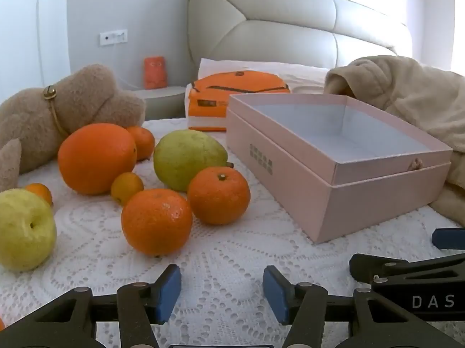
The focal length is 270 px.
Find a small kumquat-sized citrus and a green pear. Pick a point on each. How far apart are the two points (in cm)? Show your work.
Small kumquat-sized citrus: at (126, 187), depth ≈ 21.9 cm
Green pear: at (189, 159), depth ≈ 22.0 cm
Gap in the image plane ≈ 5.9 cm
Depth gap = 22.0 - 21.9 = 0.1 cm
Total distance = √(gap in the image plane² + depth gap²) = √(5.9² + 0.1²) = 5.9 cm
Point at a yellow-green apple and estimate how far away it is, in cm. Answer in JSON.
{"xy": [18, 230], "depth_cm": 13.6}
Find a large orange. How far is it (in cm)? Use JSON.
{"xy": [95, 157], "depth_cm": 21.3}
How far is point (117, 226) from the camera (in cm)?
20.6
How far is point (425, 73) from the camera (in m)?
0.269
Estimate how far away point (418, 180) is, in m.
0.202
